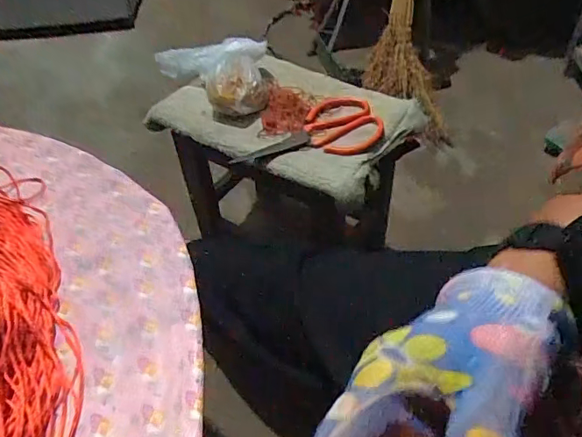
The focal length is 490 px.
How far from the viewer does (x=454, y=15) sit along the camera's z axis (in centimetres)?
127.3

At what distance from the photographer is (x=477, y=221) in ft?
3.16

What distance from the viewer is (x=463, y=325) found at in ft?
0.69

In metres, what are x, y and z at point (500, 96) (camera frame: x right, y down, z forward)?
(0.529, -0.310, 1.245)

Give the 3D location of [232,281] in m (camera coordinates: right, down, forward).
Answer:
(-0.087, 0.094, 0.736)

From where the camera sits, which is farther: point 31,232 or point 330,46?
point 330,46

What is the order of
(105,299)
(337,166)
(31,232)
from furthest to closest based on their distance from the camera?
(337,166) > (31,232) > (105,299)

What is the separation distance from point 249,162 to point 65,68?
979 millimetres

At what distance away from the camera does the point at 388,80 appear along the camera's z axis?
108.9 centimetres

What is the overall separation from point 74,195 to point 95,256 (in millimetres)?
89

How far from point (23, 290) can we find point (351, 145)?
0.40 meters

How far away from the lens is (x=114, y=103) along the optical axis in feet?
4.27

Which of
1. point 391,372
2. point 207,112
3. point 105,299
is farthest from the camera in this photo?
point 207,112

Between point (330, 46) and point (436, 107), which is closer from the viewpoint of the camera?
point (436, 107)

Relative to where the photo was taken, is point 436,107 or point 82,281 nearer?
point 82,281

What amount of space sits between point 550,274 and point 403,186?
74.4 centimetres

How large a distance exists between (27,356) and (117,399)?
0.08 meters

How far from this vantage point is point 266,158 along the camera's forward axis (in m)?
0.62

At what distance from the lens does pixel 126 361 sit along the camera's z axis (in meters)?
0.37

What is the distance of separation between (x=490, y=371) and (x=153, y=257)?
320 millimetres

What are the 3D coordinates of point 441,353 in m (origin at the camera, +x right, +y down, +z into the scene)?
(0.061, 0.055, 0.201)

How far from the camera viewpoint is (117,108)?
129.9cm

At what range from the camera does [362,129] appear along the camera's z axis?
637 millimetres
